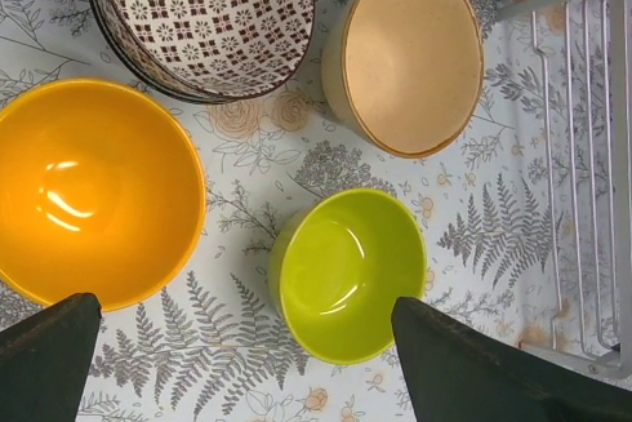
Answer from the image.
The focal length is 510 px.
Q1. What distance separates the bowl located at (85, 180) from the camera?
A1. Roughly 27.2 centimetres.

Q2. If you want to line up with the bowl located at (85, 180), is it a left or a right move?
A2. Left.

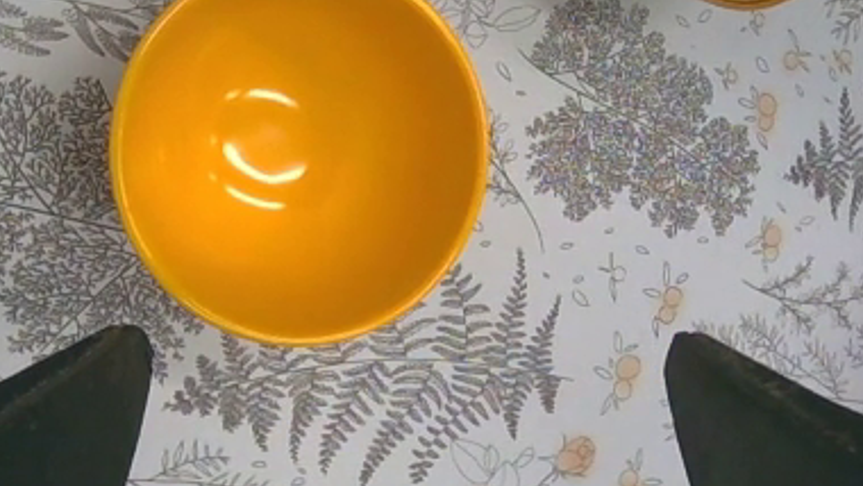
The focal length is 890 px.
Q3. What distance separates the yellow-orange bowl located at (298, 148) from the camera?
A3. Roughly 28.6 centimetres.

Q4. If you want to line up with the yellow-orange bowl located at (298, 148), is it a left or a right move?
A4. Left.

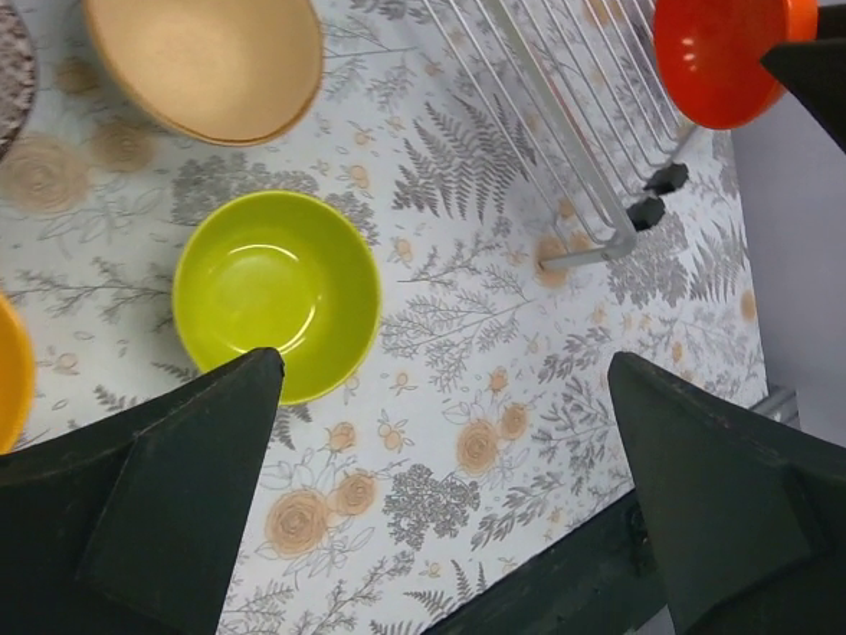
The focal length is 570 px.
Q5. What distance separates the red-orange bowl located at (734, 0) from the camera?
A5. Roughly 32.3 centimetres.

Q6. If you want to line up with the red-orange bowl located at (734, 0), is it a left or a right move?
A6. Right.

